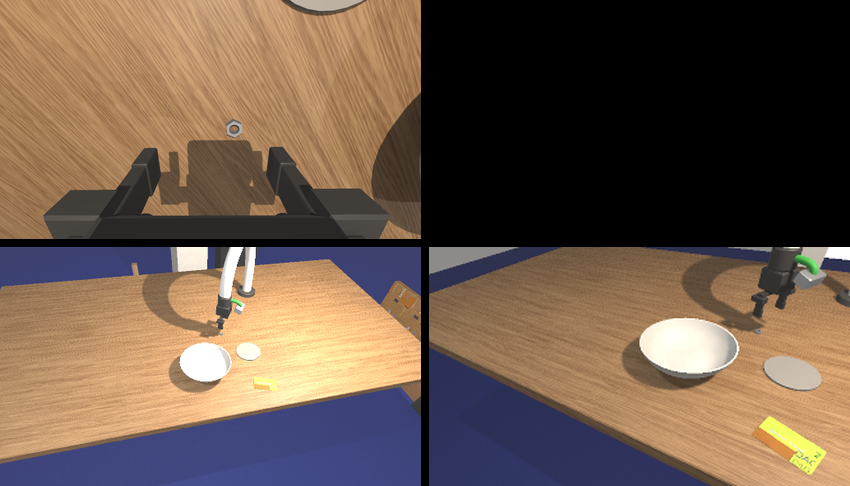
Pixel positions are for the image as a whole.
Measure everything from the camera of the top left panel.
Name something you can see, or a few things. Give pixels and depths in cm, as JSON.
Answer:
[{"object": "nut", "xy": [236, 131], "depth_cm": 14.1}]

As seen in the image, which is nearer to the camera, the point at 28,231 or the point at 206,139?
the point at 206,139

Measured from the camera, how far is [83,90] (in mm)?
137

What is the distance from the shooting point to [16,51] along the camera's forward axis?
0.422 feet

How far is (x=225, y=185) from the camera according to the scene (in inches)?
6.50

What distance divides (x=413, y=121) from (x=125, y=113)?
245mm

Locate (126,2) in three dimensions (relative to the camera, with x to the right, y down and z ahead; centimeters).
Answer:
(-5.9, -8.3, 11.5)

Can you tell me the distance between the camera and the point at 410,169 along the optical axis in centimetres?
15.2

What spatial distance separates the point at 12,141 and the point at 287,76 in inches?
10.19

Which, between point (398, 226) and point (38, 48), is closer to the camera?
point (38, 48)

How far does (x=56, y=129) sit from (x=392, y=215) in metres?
0.346

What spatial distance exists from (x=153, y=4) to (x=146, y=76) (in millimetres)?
51

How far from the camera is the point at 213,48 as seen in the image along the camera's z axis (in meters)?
0.123

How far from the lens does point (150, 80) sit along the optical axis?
0.133 meters

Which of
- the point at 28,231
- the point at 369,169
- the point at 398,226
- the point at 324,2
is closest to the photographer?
the point at 324,2

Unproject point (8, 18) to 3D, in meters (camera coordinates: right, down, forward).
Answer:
(-0.150, -0.075, 0.121)

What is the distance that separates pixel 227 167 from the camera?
0.519 feet

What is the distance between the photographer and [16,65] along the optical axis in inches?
5.21
